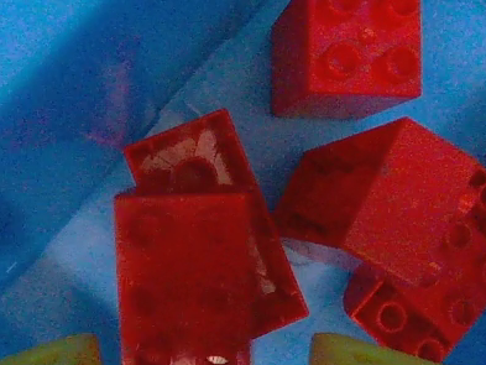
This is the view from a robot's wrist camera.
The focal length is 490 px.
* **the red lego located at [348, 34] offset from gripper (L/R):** 4 cm to the right
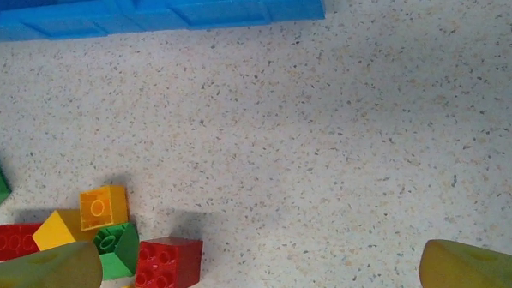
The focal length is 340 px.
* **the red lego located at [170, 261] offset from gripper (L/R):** 6 cm to the left
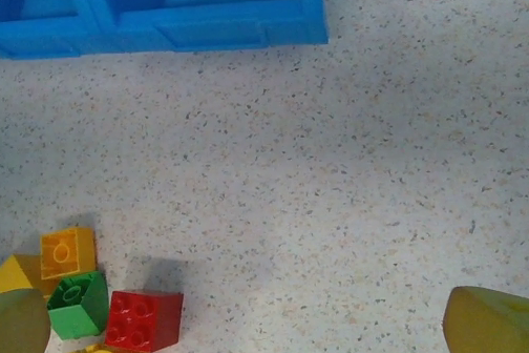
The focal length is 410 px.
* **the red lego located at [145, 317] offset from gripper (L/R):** 6 cm to the left
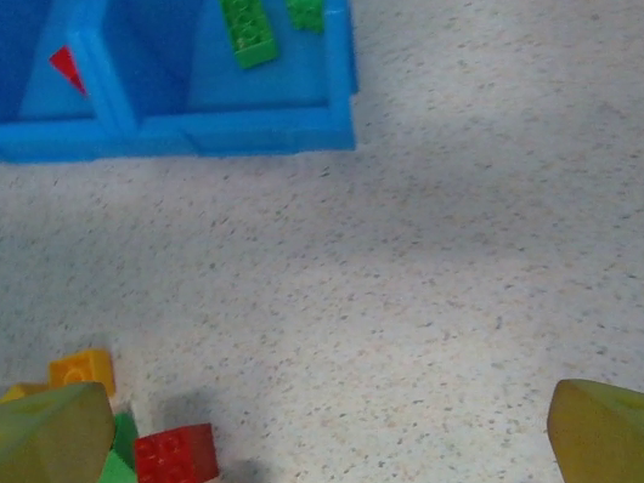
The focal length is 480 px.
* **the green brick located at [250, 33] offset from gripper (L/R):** 6 cm to the left
